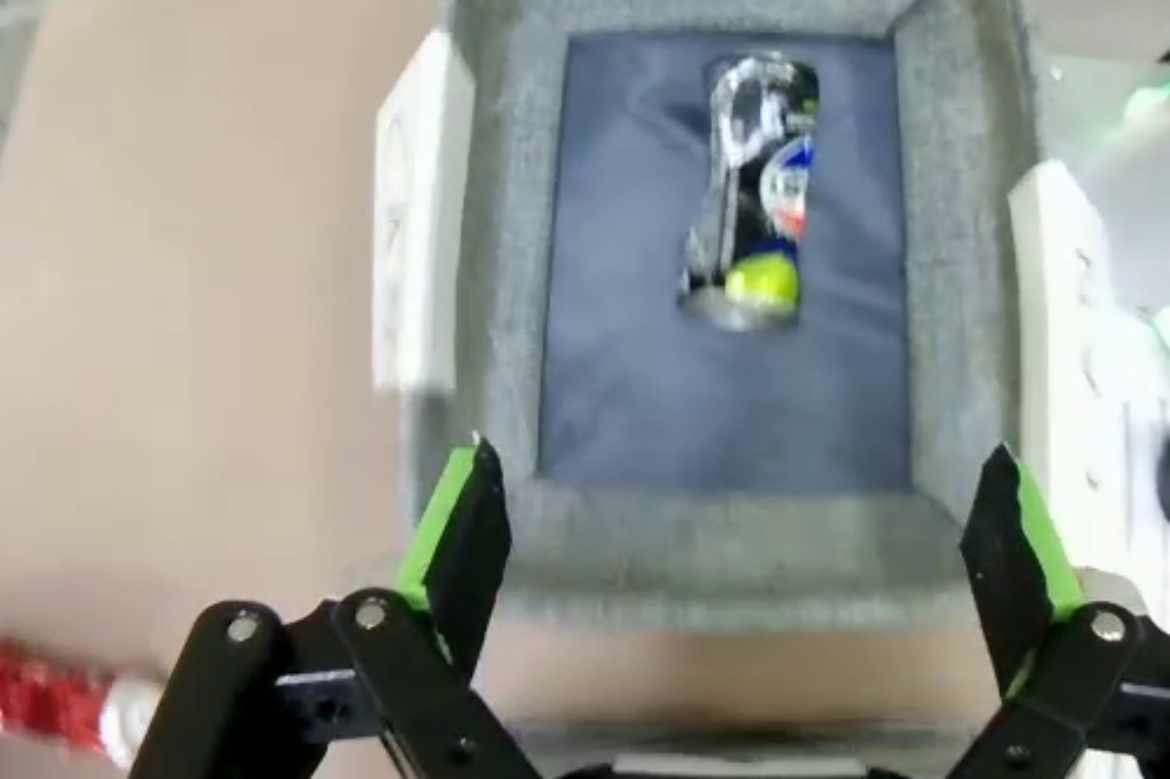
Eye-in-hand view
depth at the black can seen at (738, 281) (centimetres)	32.9
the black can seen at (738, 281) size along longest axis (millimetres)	116
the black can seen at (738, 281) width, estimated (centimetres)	3.9
